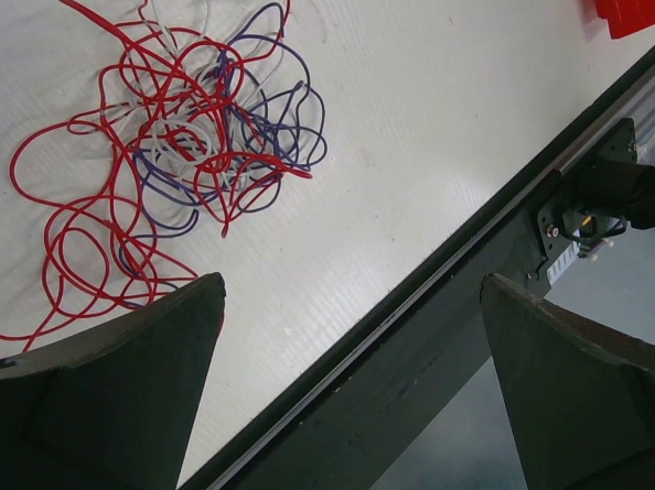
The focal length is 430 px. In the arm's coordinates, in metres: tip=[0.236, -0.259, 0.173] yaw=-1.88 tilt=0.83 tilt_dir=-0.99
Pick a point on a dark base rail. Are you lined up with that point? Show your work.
Dark base rail: at (441, 326)
Spot straight below the gripper: (213, 205)
Gap right in the picture ≈ 0.211 m
Gap up in the picture ≈ -0.148 m
Picture right, in the arm's axes = (cos(yaw), sin(yaw)) = (cos(-1.88), sin(-1.88)) = (-0.304, -0.953)
Picture up, in the arm's axes = (-sin(yaw), cos(yaw)) = (0.953, -0.304)
Move = gap right * picture right + gap up * picture up = 0.211 * (-0.304, -0.953) + (-0.148) * (0.953, -0.304) = (-0.205, -0.156) m
Target = tip + move = (0.236, -0.259) + (-0.205, -0.156) = (0.031, -0.415) m
Length of the move = sqrt((-0.205)^2 + (-0.156)^2) = 0.258 m
Lined up (within 0.02 m)? 0.258 >= 0.02, so no
